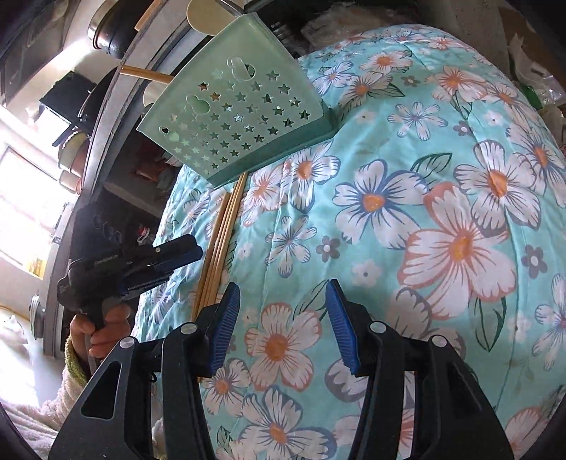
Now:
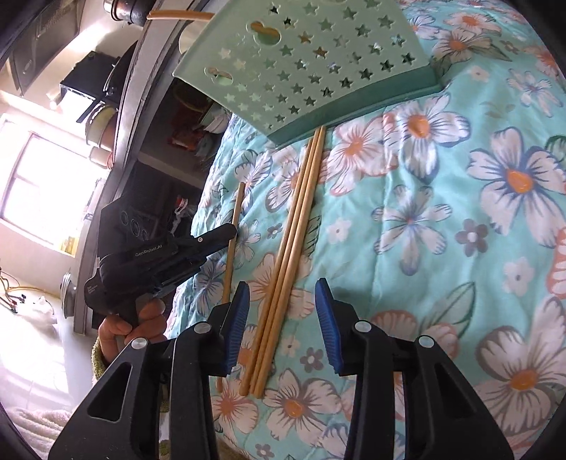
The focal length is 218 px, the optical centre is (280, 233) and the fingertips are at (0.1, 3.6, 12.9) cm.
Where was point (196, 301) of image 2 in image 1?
[153, 313]
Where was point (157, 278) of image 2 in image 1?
[123, 283]
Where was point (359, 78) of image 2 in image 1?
[268, 134]
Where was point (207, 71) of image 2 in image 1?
[160, 130]
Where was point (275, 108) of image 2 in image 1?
[210, 158]
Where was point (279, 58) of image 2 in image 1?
[210, 122]
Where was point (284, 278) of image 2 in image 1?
[211, 287]
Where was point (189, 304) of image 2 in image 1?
[148, 316]
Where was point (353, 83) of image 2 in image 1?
[264, 138]
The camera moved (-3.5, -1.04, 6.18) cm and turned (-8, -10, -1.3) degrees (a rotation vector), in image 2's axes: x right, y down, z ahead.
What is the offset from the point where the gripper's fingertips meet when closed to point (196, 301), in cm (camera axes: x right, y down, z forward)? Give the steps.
Match in image 1: (153, 313)
Lens distortion: too large to triangulate
Depth by eye ≈ 24.5 cm
Right of the camera ≈ -10.4 cm
Down from the camera ≈ 8.4 cm
From the fingertips = (right, down, depth) − fingertips = (-10.4, 8.4, 24.5) − (0.1, 3.6, 12.9) = (-10.5, 4.8, 11.6) cm
Would closing now pinch that exact spot? no
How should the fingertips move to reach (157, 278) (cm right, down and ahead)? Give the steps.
Match in image 1: (123, 283)
Lens distortion: too large to triangulate
Depth by eye ≈ 19.1 cm
Right of the camera ≈ -12.4 cm
Down from the camera ≈ 4.5 cm
From the fingertips = (right, down, depth) − fingertips = (-12.4, 4.5, 19.1) − (0.1, 3.6, 12.9) = (-12.5, 0.9, 6.2) cm
Would closing now pinch that exact spot? no
